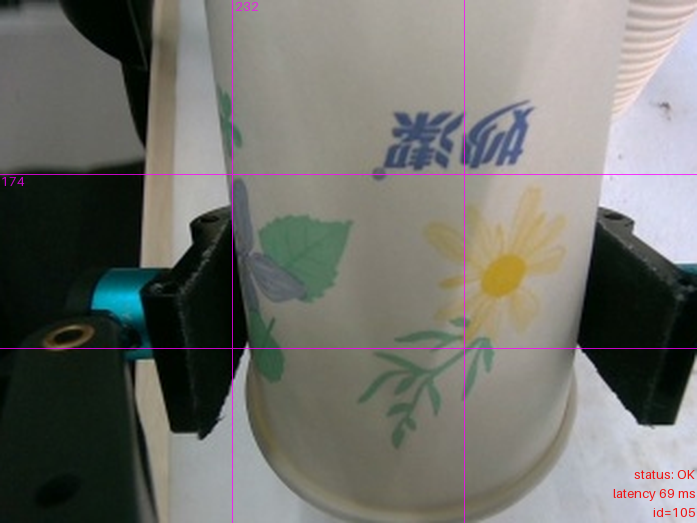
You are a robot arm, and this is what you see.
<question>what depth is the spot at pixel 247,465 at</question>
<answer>0.160 m</answer>
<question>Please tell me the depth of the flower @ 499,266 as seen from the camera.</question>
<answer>0.071 m</answer>
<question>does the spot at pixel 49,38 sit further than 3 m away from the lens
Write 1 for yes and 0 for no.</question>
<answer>0</answer>
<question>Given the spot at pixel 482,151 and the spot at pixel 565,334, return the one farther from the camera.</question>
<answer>the spot at pixel 565,334</answer>
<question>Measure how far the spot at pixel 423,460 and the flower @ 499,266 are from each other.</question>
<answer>0.038 m</answer>
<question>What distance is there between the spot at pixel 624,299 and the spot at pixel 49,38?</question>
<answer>1.609 m</answer>
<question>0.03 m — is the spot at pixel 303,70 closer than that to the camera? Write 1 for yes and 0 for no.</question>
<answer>0</answer>
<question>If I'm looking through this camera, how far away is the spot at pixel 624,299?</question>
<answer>0.090 m</answer>
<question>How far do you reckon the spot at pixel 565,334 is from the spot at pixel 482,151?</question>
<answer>0.043 m</answer>
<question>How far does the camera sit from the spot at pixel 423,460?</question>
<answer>0.084 m</answer>
